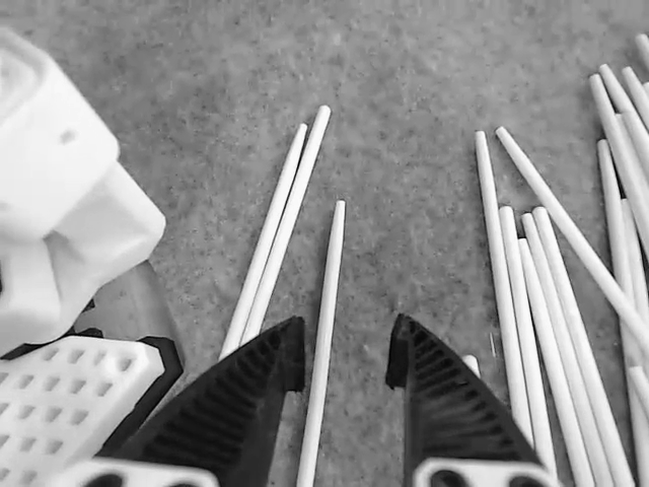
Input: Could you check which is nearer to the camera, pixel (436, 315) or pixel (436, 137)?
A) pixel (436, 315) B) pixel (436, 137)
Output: A
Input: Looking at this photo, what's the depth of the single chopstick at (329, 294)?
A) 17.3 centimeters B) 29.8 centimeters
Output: A
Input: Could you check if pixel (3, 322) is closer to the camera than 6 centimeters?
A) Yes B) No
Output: B
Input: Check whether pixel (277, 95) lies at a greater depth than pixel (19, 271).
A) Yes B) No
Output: A
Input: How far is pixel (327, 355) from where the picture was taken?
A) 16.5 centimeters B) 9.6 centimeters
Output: A
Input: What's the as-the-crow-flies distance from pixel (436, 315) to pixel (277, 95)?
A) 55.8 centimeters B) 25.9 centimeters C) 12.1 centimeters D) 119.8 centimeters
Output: C
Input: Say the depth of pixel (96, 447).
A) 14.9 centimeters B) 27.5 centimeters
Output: A
